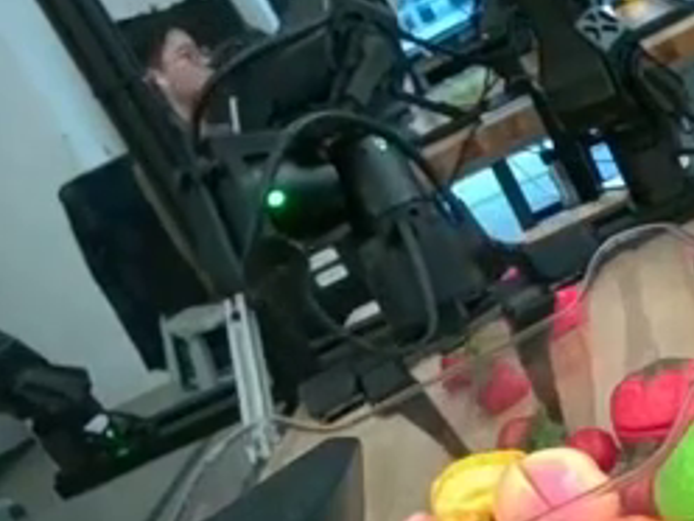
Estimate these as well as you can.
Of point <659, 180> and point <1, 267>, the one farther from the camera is point <1, 267>.
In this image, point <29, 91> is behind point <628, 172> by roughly 3315 millimeters.
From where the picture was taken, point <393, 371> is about 487 millimeters away.
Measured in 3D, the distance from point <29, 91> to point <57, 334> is 1051 millimeters.
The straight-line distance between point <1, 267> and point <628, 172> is 3926 millimeters.
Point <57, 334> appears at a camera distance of 4296 millimeters.
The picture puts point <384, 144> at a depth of 512 millimeters.
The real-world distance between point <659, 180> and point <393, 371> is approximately 347 millimeters.
